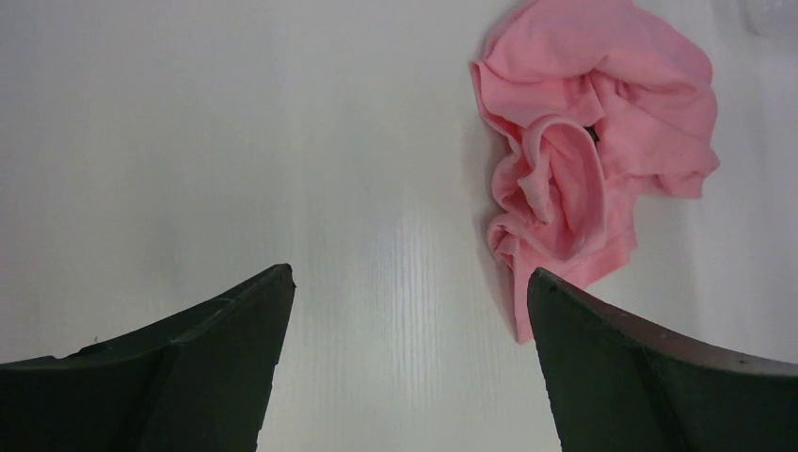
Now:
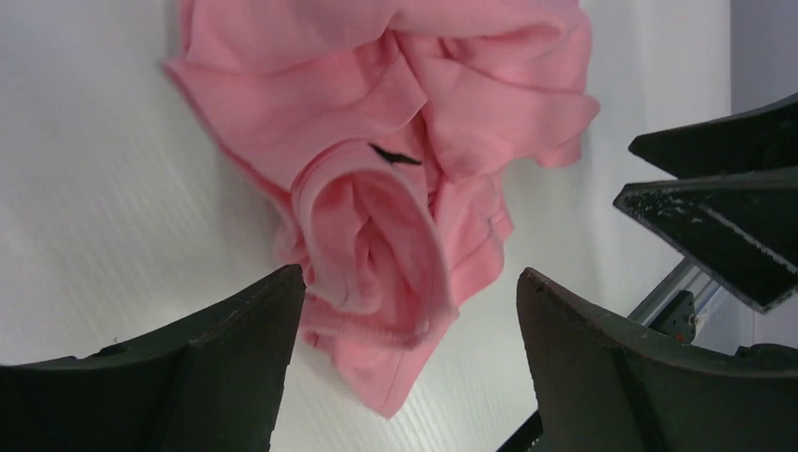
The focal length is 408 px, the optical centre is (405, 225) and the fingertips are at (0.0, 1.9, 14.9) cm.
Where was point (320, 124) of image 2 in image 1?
[541, 108]
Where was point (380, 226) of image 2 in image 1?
[558, 182]
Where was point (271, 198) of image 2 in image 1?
[508, 135]
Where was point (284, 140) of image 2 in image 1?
[521, 111]
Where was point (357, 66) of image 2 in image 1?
[564, 93]
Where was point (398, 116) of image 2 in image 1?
[584, 121]
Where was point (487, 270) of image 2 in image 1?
[618, 257]
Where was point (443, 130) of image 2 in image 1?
[610, 138]
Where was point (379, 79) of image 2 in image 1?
[577, 100]
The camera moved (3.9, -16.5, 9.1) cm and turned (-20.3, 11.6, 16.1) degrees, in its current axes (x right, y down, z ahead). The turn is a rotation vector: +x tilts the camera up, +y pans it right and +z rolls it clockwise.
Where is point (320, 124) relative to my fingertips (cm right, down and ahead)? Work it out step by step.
Match in image 1: (541, 108)
Lens distortion: small
Without the rotation = (541, 108) rotated by (20.3, -11.6, -16.1) degrees = (407, -93)
Disparity in y = -93 - 124 = -217 px
Pixels from centre = -93 - 225 = -318 px
Depth = (focal length * move down - pixels from centre * move ahead) / disparity = (408 * (-16.5) - (-318) * 9.1) / (-217) = (-6732 - (-2893.8)) / (-217) = -3838.2 / (-217) = 17.7 cm
Right of the camera = (x - centre x) * depth / focal length = (320 - 405) * 17.7 / 408 = -3.7 cm
Down from the camera = (y - centre y) * depth / focal length = (124 - 225) * 17.7 / 408 = -4.4 cm
Offset = (right, down, depth) - fingertips = (-3.7, -4.4, 17.7) - (0.0, 1.9, 14.9) = (-3.7, -6.3, 2.8) cm
Would closing now pinch that exact spot? no
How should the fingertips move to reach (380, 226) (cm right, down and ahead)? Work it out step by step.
Match in image 1: (558, 182)
Lens distortion: small
Without the rotation = (558, 182) rotated by (20.3, -11.6, -16.1) degrees = (442, -3)
Disparity in y = -3 - 226 = -229 px
Pixels from centre = -3 - 225 = -228 px
Depth = (focal length * move down - pixels from centre * move ahead) / disparity = (408 * (-16.5) - (-228) * 9.1) / (-229) = (-6732 - (-2074.8)) / (-229) = -4657.2 / (-229) = 20.3 cm
Right of the camera = (x - centre x) * depth / focal length = (380 - 405) * 20.3 / 408 = -1.2 cm
Down from the camera = (y - centre y) * depth / focal length = (226 - 225) * 20.3 / 408 = 0.0 cm
Offset = (right, down, depth) - fingertips = (-1.2, 0.0, 20.3) - (0.0, 1.9, 14.9) = (-1.2, -1.9, 5.4) cm
Would closing now pinch that exact spot? no
